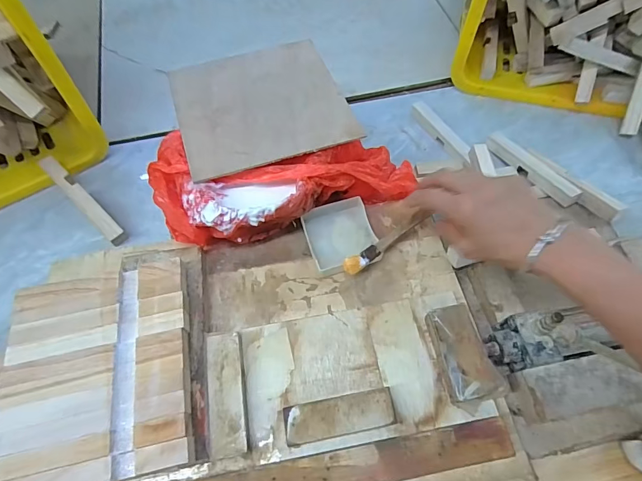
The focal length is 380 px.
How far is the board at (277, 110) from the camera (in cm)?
42.3
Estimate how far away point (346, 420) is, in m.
0.310
